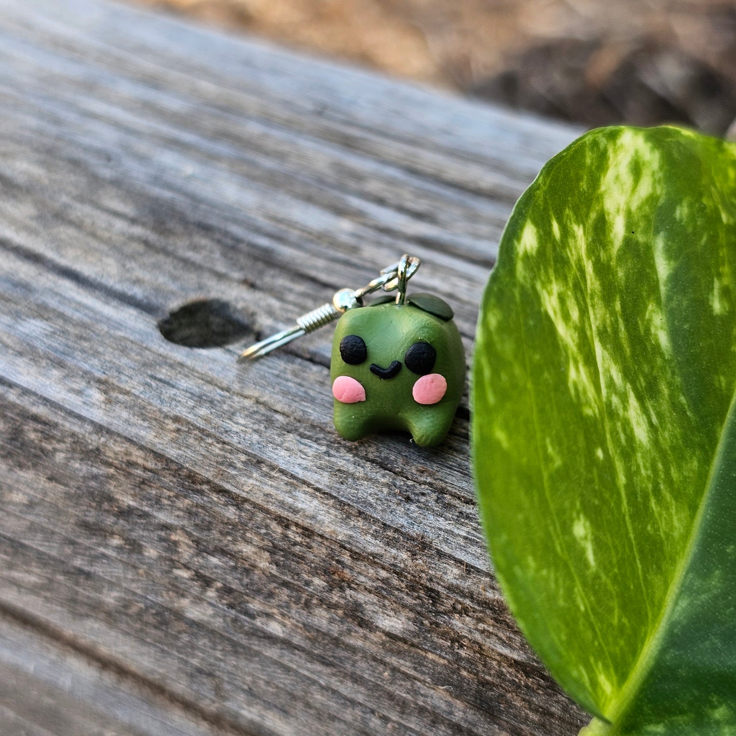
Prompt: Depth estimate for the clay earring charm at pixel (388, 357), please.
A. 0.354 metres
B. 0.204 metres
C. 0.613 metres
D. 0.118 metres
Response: D

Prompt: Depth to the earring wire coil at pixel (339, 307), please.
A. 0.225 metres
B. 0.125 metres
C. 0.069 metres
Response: B

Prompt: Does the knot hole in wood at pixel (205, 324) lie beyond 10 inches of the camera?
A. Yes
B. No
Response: B

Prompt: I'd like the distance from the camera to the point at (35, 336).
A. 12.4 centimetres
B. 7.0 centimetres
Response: A

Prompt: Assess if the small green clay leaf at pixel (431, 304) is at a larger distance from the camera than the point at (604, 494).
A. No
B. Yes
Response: B

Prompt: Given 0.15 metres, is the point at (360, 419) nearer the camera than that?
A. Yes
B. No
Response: A

